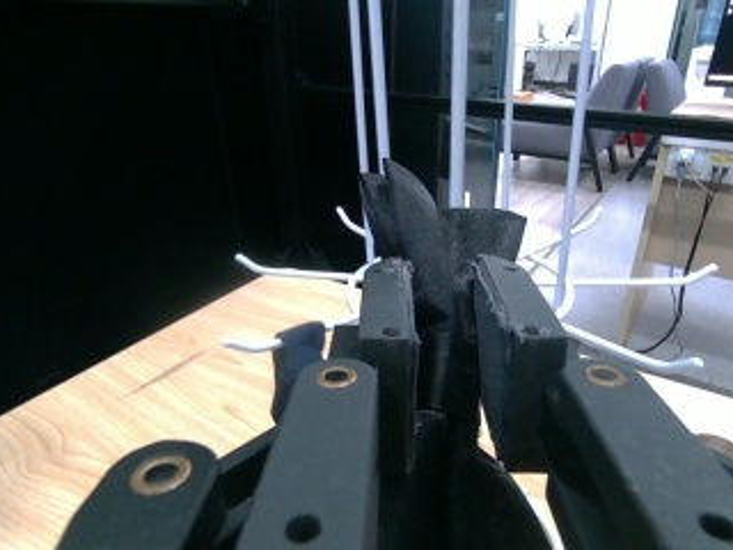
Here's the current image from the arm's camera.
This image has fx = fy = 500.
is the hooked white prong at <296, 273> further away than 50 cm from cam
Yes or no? Yes.
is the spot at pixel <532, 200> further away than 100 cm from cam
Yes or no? Yes.
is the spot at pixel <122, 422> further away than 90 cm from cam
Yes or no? No.
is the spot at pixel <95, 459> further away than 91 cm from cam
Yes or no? No.
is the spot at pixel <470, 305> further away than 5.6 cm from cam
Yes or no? Yes.
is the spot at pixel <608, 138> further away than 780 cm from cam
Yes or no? No.
